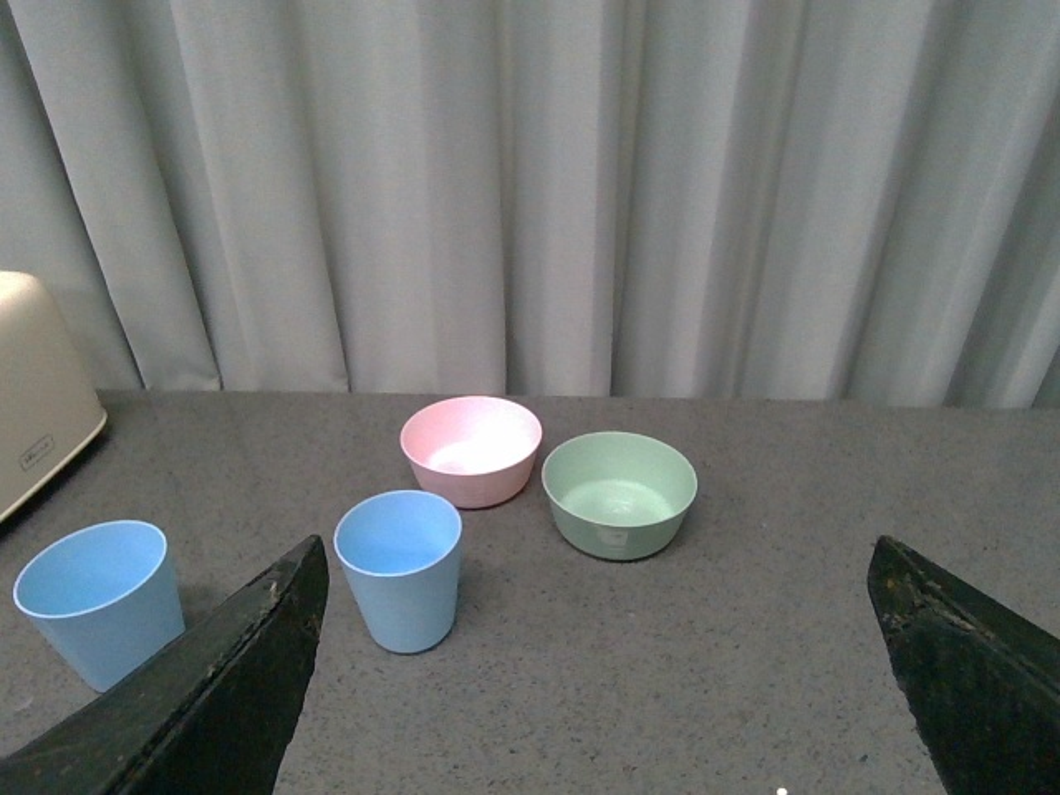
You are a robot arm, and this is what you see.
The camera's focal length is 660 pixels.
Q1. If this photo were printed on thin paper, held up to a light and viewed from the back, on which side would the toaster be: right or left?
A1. Right

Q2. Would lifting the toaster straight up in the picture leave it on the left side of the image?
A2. Yes

